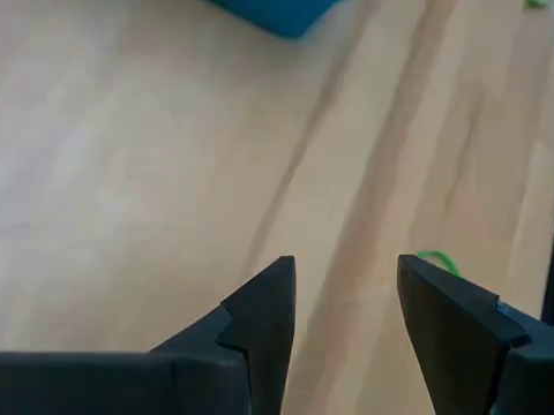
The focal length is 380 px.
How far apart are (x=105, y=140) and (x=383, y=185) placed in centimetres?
16.3

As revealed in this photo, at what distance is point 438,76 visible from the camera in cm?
27.2

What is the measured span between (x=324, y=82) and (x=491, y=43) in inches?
6.73

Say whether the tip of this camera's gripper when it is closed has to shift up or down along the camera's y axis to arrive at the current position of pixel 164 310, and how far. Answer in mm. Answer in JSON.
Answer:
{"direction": "down", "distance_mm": 30}

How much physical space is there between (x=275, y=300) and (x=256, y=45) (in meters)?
0.19

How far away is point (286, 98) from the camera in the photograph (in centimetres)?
22.7

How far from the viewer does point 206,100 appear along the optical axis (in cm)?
21.0

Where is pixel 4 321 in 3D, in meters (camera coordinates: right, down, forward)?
(-0.115, 0.048, 0.167)

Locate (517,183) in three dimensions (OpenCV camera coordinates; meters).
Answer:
(0.195, -0.019, 0.285)

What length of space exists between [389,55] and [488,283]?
7.08 inches

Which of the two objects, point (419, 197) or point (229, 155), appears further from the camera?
point (419, 197)

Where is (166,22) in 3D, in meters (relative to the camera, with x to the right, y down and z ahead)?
(-0.059, -0.101, 0.210)

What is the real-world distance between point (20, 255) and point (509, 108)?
13.58 inches

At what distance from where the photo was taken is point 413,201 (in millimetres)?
248

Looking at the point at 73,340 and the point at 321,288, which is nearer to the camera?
the point at 73,340

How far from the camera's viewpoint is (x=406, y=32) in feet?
0.88

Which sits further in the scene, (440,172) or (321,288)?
(440,172)

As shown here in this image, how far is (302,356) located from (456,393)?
0.15 meters

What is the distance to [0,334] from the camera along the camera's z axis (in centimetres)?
16.6

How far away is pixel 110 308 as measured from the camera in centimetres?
18.0

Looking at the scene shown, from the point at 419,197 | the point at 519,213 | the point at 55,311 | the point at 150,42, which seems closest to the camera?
the point at 55,311

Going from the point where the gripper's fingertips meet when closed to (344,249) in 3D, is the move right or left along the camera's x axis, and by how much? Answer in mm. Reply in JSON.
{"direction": "right", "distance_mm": 21}

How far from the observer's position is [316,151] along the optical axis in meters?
0.23

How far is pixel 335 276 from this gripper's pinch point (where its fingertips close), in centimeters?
11.5

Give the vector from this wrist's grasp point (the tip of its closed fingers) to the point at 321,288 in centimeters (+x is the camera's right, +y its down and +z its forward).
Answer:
(0.6, 2.7, 10.8)

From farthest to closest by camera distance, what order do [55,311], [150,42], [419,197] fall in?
[419,197] → [150,42] → [55,311]

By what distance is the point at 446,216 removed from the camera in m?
0.26
